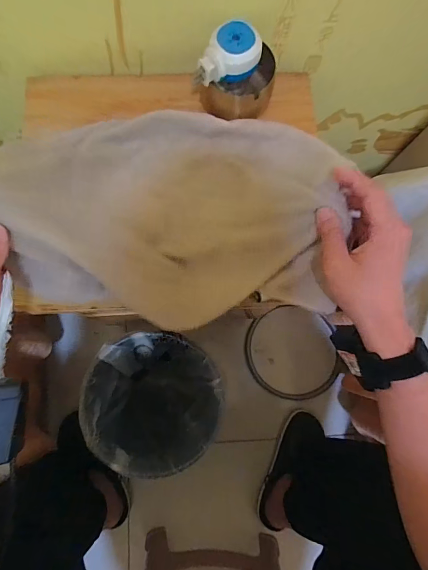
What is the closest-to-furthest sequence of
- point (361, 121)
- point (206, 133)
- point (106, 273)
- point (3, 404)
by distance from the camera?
point (3, 404) → point (106, 273) → point (206, 133) → point (361, 121)

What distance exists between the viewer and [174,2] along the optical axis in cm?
45.2

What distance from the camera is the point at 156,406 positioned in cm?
79.5

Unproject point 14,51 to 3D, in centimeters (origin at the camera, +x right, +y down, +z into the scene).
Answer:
(-27.2, -31.5, 45.3)

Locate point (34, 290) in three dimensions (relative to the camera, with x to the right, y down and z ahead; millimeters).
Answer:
(-201, 6, 363)

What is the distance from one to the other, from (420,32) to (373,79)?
76 mm

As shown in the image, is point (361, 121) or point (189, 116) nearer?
point (189, 116)

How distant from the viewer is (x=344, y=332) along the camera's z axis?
1.227 feet

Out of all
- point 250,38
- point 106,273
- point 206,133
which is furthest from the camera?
point 206,133

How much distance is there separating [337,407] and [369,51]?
716mm

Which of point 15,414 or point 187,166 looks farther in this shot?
point 187,166

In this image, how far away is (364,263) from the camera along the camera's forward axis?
0.305 metres

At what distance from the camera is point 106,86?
479 millimetres

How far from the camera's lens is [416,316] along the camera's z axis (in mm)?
539

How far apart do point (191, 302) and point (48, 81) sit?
368mm

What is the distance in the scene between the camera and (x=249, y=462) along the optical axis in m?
0.816

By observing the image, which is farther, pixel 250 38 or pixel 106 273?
pixel 250 38

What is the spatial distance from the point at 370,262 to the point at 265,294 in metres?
0.121

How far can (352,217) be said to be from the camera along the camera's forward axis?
1.122 feet

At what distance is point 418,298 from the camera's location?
54.2cm

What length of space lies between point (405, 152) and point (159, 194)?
1.804ft

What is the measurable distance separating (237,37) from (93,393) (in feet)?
1.847

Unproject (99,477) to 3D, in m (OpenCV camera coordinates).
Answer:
(-0.244, 0.410, 0.677)
